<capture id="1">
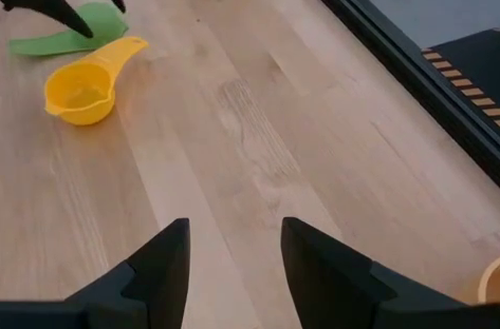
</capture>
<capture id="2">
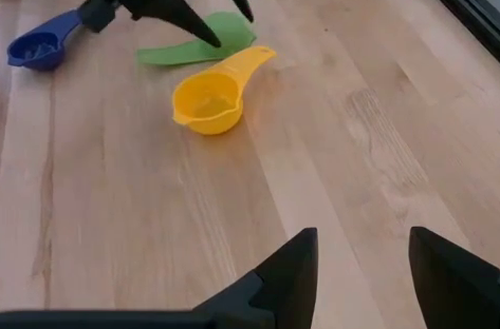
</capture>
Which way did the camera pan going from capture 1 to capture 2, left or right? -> left
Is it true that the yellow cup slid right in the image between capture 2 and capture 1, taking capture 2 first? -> no
